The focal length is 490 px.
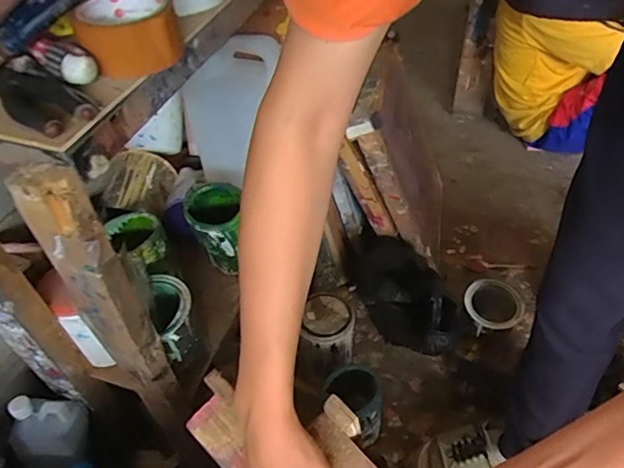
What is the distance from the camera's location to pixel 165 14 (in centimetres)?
46.1

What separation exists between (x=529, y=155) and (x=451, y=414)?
879 millimetres

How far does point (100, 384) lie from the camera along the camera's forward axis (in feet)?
2.502

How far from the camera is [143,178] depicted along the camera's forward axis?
0.887m

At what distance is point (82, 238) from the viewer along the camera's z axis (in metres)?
0.435

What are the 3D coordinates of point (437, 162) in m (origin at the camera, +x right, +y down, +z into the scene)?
(0.366, -0.208, 1.414)

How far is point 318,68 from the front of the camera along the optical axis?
0.976ft

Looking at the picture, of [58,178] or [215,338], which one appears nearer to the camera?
[58,178]

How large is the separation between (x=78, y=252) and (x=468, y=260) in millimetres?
944

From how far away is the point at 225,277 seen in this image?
2.800 feet

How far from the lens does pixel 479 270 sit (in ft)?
3.783

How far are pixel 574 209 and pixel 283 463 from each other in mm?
410

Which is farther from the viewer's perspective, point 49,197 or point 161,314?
point 161,314

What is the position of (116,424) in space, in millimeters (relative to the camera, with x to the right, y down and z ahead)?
(-315, 307, 809)

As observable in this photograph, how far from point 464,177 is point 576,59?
1.332 ft

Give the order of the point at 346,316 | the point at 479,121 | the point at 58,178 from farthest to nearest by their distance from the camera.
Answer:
1. the point at 479,121
2. the point at 346,316
3. the point at 58,178

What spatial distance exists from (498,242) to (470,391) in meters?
0.445

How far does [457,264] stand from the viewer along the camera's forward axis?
3.854ft

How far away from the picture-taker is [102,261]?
468mm

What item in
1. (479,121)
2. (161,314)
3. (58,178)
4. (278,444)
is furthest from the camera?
(479,121)

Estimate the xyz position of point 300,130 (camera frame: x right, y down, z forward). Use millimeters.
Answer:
(-7, -67, 315)

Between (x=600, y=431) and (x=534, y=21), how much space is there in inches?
46.67

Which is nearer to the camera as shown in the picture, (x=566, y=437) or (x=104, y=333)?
(x=566, y=437)
